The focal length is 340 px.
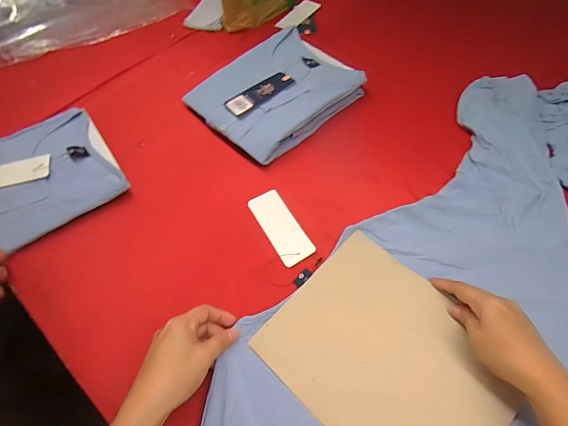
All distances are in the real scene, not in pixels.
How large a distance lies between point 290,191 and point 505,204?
0.307 metres

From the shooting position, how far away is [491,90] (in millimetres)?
567

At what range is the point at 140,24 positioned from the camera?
0.782 m

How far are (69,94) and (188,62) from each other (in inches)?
9.15

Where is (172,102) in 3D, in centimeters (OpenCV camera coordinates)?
(-19.7, -19.8, 61.8)

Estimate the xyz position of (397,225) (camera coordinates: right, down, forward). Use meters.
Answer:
(0.157, 0.017, 0.451)

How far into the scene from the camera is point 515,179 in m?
0.468

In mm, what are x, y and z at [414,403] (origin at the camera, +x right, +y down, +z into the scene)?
(134, 194, 334)

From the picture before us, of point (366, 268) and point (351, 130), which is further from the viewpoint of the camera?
point (351, 130)

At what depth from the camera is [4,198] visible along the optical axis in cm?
50.5

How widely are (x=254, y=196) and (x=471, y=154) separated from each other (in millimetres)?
344

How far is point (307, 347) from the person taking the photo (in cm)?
38.1

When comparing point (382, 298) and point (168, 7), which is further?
point (168, 7)

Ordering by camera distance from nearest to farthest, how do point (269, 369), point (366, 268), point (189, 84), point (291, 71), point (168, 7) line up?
point (269, 369) < point (366, 268) < point (291, 71) < point (189, 84) < point (168, 7)

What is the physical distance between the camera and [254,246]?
1.539 ft

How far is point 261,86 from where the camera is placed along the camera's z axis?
1.884 ft

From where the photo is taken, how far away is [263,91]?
0.565m

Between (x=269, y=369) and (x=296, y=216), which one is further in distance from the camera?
(x=296, y=216)

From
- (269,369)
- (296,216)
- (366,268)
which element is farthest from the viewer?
(296,216)

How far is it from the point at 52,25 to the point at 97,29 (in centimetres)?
10.3

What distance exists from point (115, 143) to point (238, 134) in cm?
19.4

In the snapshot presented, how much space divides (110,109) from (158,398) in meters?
0.494

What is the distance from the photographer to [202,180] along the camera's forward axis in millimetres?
529
